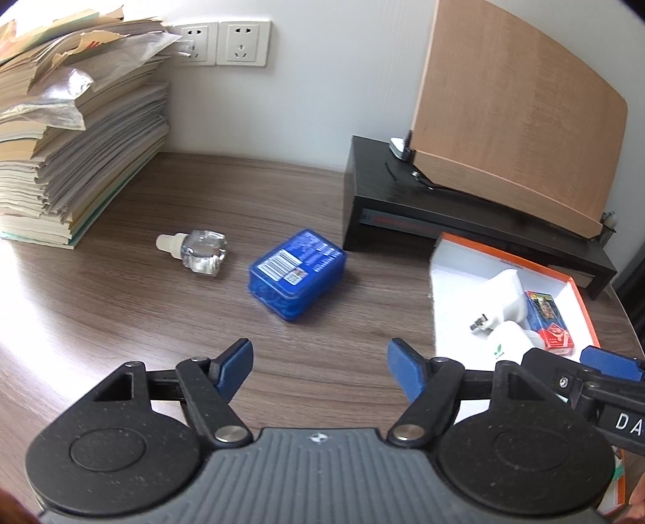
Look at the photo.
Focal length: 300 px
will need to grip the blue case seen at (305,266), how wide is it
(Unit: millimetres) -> 63 millimetres
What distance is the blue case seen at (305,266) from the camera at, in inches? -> It's roughly 11.1 inches from the lens.
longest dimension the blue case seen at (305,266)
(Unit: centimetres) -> Probably 9.2 centimetres.
